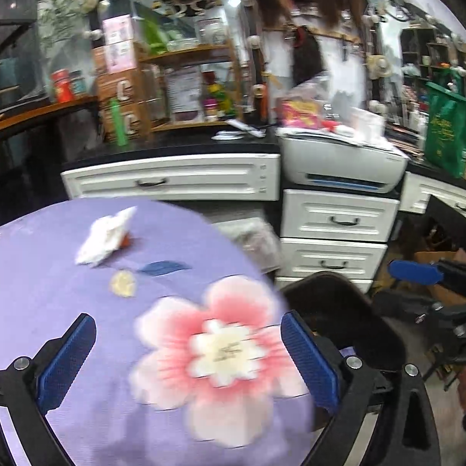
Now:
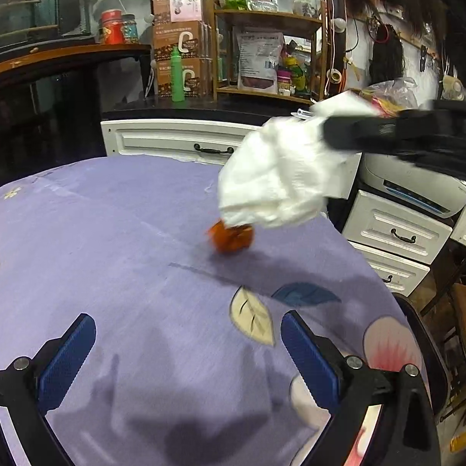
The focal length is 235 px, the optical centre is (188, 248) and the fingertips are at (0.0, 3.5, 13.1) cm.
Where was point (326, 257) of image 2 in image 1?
[186, 242]
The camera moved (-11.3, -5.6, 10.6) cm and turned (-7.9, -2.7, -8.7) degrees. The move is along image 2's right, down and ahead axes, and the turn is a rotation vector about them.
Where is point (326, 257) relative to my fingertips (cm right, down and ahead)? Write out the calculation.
Same point in image 1: (186, 242)
Lens distortion: too large to triangulate
Depth by eye ~ 20.0 cm
Right of the camera ~ 13.3 cm
Down from the camera ~ 0.9 cm
Offset = (right, down, depth) - fingertips = (13.3, 0.9, 20.0) - (0.0, 3.5, 13.1) = (13.3, -2.6, 6.9) cm
Between the fingers? no
